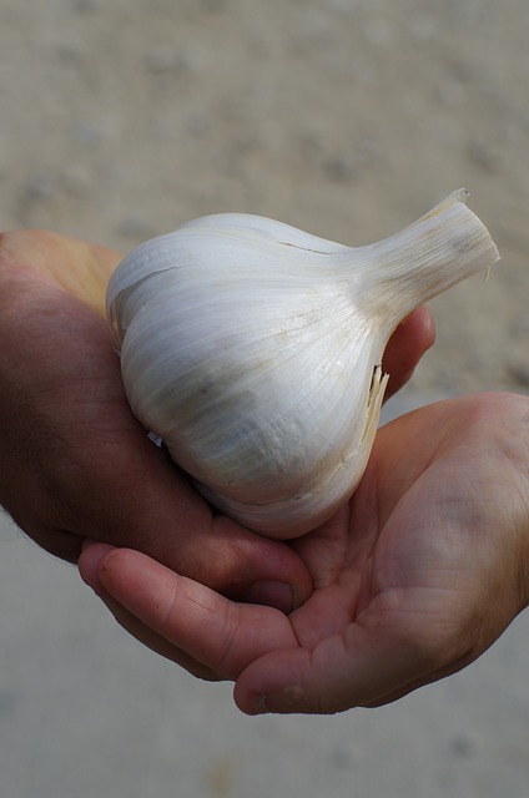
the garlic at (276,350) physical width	8.9 cm.
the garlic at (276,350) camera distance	44.0 cm.
